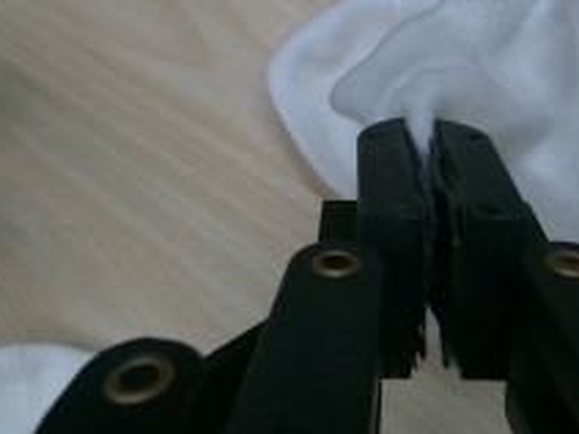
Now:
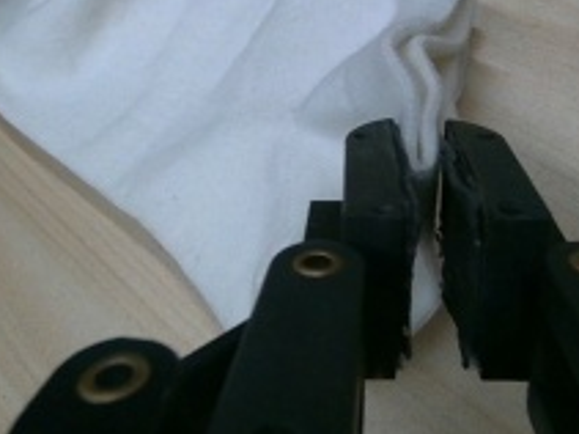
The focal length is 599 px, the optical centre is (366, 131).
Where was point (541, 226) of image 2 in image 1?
on the gripper
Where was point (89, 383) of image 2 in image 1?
on the gripper
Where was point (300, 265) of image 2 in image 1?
on the gripper
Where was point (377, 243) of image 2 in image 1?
on the gripper
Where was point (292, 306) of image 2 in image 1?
on the gripper
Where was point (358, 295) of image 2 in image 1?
on the gripper
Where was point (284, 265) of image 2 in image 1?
on the gripper
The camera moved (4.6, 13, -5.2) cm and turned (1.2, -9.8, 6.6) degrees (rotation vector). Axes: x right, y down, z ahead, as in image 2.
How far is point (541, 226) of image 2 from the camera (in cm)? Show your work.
Match in image 1: it moves with the camera, so can't triangulate
Depth ≈ 7.0 cm
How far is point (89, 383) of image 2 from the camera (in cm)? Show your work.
Match in image 1: it moves with the camera, so can't triangulate
Depth ≈ 5.4 cm
